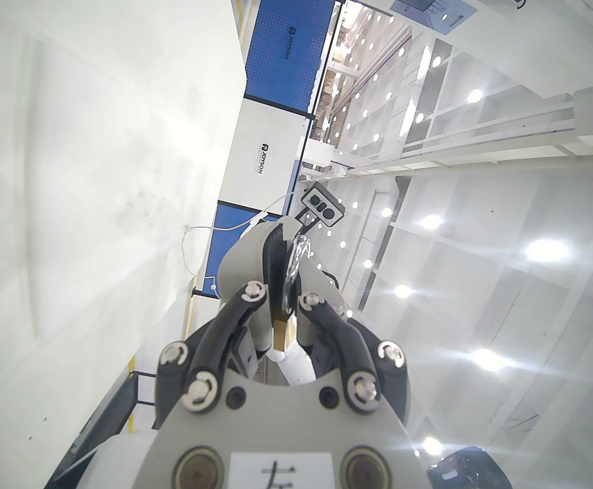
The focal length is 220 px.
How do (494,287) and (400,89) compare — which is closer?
(494,287)

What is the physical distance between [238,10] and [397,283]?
4916 millimetres

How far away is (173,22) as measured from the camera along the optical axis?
0.204m

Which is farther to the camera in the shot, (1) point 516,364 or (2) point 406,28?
(2) point 406,28

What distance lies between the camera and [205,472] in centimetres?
4.6

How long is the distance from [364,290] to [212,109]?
532.0 cm

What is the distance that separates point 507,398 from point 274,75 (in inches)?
219.68

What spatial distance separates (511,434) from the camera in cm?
275.2

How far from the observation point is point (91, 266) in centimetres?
19.7

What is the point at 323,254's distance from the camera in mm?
6784

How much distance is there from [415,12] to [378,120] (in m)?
2.874

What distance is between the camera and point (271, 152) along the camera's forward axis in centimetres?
294.7

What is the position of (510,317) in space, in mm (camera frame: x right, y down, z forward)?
(3286, 1080, 3041)

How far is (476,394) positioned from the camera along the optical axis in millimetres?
3269

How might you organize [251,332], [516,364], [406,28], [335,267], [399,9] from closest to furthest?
[251,332], [399,9], [516,364], [406,28], [335,267]

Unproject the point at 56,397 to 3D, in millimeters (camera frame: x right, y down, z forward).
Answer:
(-220, 145, 187)

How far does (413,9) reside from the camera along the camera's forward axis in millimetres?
2361

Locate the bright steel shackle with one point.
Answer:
[296, 260]
